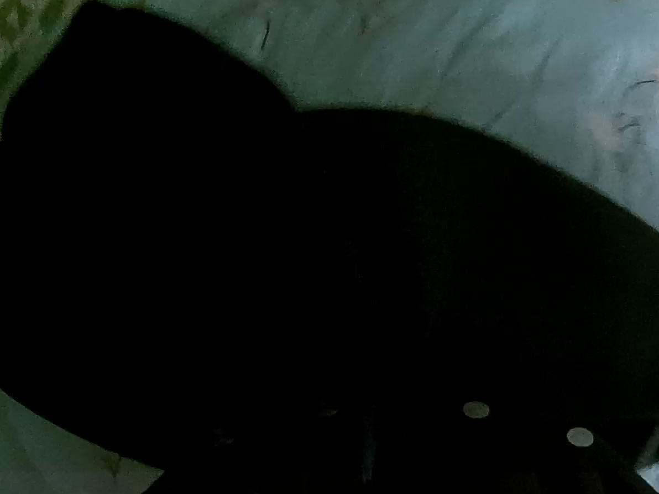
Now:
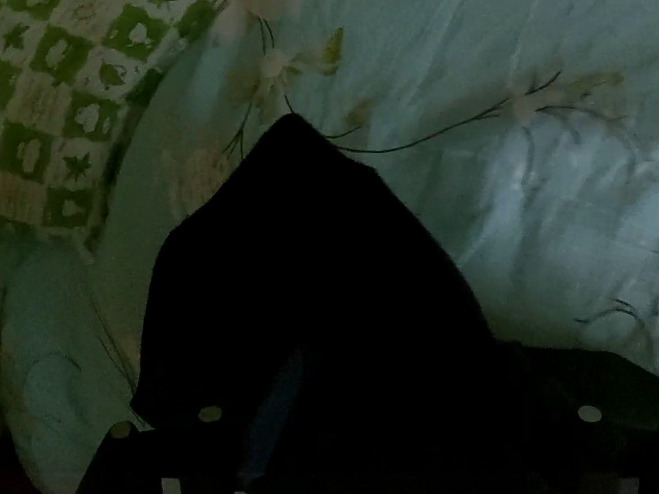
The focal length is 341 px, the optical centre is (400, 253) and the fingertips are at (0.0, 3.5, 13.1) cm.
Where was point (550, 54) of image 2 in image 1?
out of view
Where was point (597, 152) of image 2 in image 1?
[329, 15]
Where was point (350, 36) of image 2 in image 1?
out of view
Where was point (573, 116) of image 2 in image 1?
out of view
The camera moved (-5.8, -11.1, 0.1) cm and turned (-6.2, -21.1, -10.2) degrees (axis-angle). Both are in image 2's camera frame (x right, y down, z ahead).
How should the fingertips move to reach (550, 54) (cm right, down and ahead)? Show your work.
Match in image 1: out of view, so can't triangulate
Depth by eye ~ 15.3 cm
Right of the camera ~ 8.4 cm
Down from the camera ~ -11.1 cm
From the fingertips = (right, down, depth) - fingertips = (8.4, -11.1, 15.3) - (0.0, 3.5, 13.1) = (8.4, -14.6, 2.2) cm
Between the fingers? no
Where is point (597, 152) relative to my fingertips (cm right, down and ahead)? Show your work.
Match in image 1: (329, 15)
Lens distortion: too large to triangulate
Depth by eye ~ 15.3 cm
Right of the camera ~ 10.4 cm
Down from the camera ~ -5.3 cm
From the fingertips = (right, down, depth) - fingertips = (10.4, -5.3, 15.3) - (0.0, 3.5, 13.1) = (10.4, -8.8, 2.2) cm
Between the fingers? no
